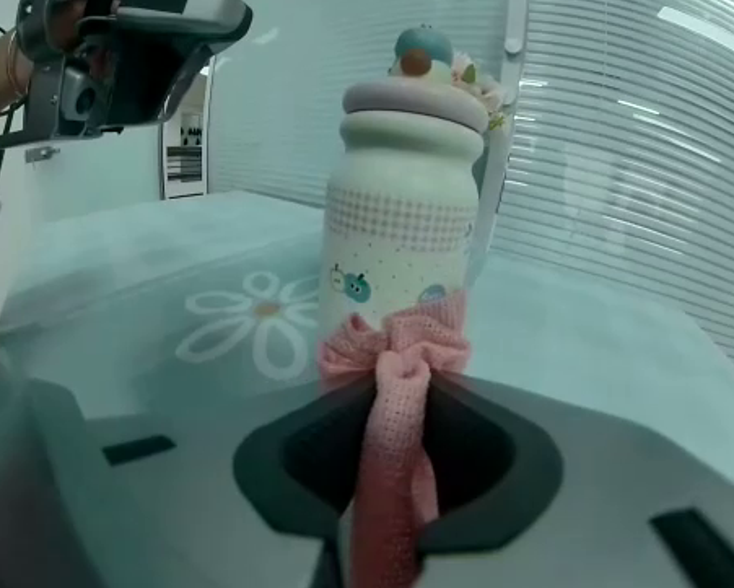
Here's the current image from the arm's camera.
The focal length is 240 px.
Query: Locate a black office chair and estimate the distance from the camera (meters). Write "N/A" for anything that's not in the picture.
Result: N/A
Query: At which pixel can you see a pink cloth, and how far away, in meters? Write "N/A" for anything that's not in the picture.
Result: [386, 435], 0.097 metres
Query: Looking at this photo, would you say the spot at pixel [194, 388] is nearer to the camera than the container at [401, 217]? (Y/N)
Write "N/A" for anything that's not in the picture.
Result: N.
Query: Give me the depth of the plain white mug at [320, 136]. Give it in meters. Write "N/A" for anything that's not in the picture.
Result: N/A
